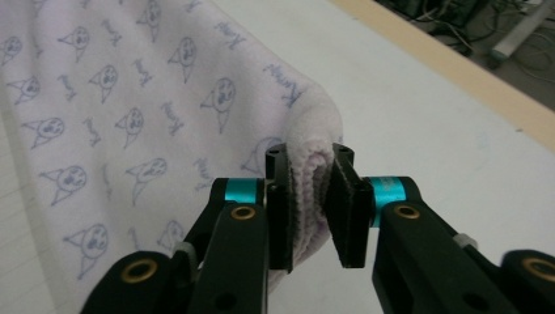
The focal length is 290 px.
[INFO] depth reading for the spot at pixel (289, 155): 9.9 centimetres
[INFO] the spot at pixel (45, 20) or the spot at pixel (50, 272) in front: the spot at pixel (50, 272)
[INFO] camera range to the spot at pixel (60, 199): 19.3 centimetres
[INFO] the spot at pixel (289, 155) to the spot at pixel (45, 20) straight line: 26.7 centimetres
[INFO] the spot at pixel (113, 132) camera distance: 20.5 centimetres
